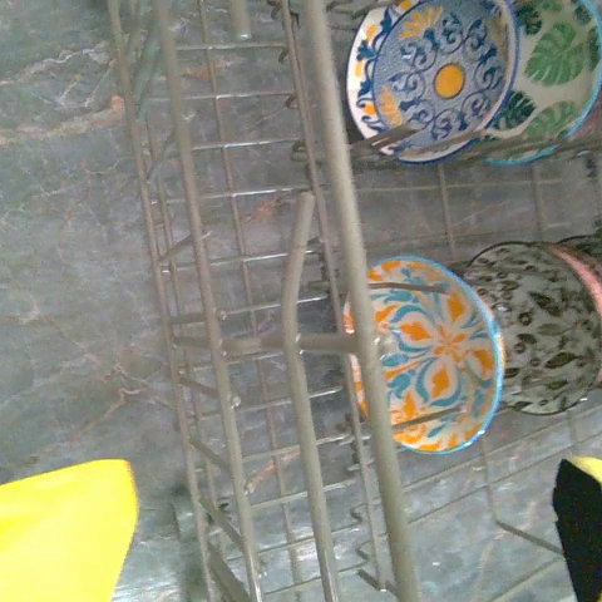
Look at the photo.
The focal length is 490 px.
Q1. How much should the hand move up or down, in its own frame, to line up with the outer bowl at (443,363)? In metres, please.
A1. 0.113 metres down

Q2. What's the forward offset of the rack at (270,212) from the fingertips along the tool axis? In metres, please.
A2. 0.272 metres

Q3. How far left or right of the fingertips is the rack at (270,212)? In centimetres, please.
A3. 5.1 centimetres to the left

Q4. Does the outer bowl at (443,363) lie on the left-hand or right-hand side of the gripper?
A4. right

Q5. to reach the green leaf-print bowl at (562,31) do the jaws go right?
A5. yes

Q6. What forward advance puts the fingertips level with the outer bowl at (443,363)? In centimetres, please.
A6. 21.8 centimetres

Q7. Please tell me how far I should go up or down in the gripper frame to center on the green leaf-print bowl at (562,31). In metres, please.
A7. 0.094 metres up

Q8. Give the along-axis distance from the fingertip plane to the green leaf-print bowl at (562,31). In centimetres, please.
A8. 33.4 centimetres

